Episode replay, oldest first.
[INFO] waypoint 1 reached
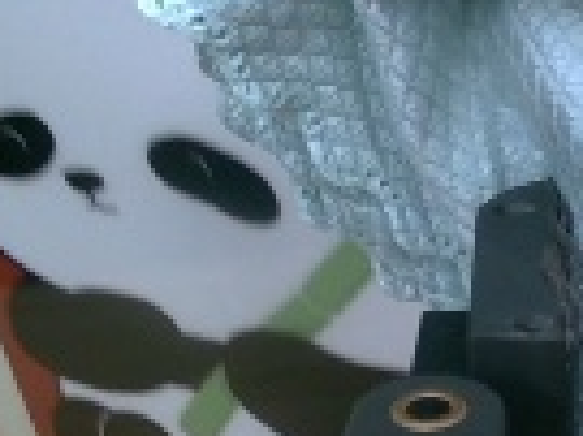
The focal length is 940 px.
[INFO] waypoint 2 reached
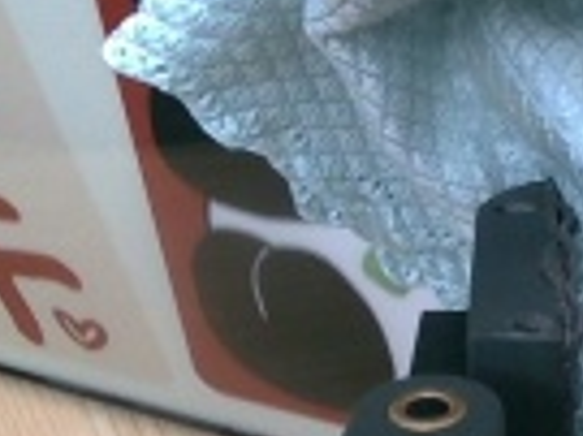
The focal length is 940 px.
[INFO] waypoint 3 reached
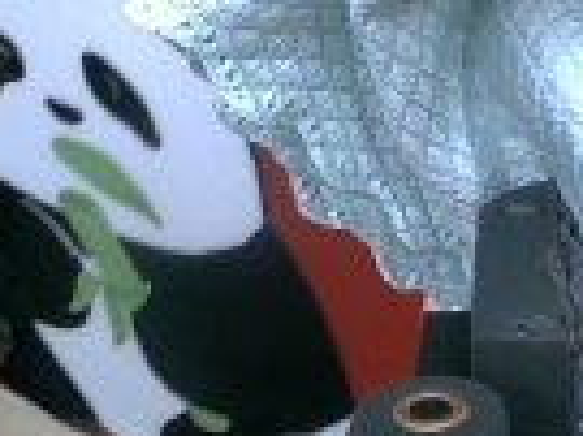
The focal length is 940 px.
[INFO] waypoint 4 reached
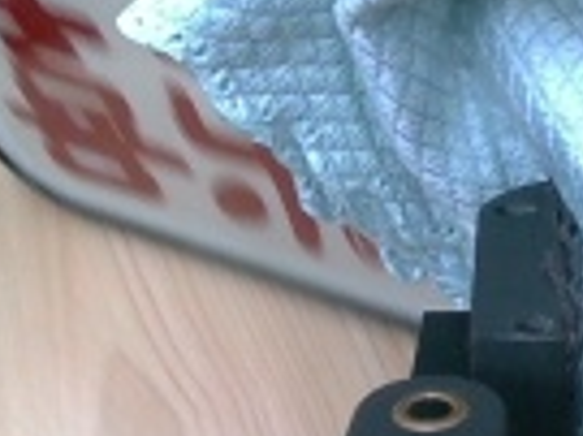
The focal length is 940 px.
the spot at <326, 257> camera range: 193 millimeters
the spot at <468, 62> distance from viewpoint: 96 millimeters
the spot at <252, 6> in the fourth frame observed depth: 97 millimeters
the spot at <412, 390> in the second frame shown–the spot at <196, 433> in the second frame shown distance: 147 millimeters
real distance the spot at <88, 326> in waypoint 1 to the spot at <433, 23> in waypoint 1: 114 millimeters
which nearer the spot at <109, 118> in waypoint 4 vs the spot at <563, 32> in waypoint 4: The spot at <563, 32> in waypoint 4
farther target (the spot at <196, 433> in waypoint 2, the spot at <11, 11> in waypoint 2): The spot at <196, 433> in waypoint 2
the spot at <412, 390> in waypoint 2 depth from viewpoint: 73 millimeters
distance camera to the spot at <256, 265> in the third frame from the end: 157 millimeters
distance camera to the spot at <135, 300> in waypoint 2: 184 millimeters
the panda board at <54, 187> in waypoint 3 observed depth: 202 millimeters
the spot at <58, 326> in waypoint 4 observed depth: 243 millimeters
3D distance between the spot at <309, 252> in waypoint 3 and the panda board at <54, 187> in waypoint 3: 60 millimeters
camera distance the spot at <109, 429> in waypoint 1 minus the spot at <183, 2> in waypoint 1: 111 millimeters
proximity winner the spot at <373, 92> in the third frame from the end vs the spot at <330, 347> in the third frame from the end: The spot at <373, 92> in the third frame from the end
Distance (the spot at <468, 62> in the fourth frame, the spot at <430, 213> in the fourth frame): 26 millimeters
